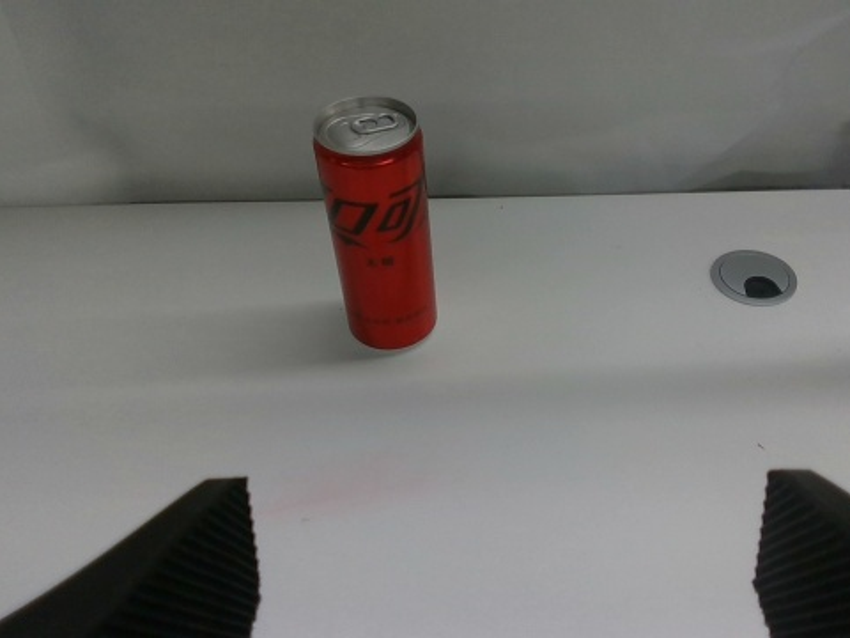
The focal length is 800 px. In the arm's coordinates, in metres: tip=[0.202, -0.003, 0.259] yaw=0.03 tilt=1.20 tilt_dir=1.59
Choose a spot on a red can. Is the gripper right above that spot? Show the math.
Red can: at (367, 133)
Spot straight below the gripper: below the picture
Gap right in the picture ≈ -0.062 m
Gap up in the picture ≈ 0.303 m
Picture right, in the arm's axes = (cos(yaw), sin(yaw)) = (cos(0.03), sin(0.03)) = (1.000, 0.030)
Picture up, in the arm's axes = (-sin(yaw), cos(yaw)) = (-0.030, 1.000)
Move = gap right × picture right + gap up × picture up = -0.062 × (1.000, 0.030) + 0.303 × (-0.030, 1.000) = (-0.071, 0.301) m
Goal = tip + move = (0.202, -0.003) + (-0.071, 0.301) = (0.131, 0.298) m
Distance to move = √((-0.071)² + 0.301²) = 0.309 m
Lined up (within 0.02 m)? 0.309 ≥ 0.02, so no
